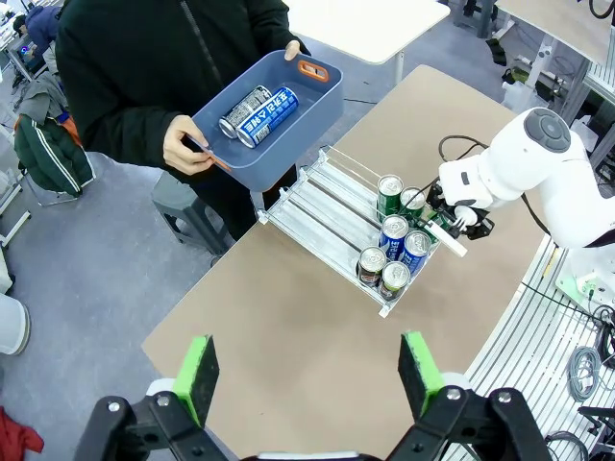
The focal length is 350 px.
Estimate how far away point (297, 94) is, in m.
0.704
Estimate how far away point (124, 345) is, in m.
1.622
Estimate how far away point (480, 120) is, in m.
0.905
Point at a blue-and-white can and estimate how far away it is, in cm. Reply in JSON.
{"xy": [396, 228], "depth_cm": 64.3}
